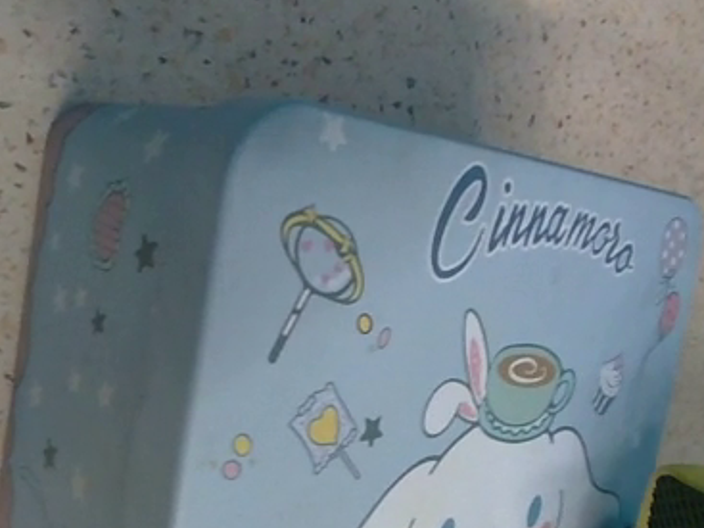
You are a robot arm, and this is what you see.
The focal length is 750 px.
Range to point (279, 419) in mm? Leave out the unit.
124

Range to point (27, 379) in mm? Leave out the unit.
160

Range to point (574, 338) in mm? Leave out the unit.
189

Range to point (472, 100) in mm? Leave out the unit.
269

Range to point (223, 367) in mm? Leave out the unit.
115

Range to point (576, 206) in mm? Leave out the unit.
179

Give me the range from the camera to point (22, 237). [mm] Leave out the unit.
162

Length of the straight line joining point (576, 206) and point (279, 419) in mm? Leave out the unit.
92

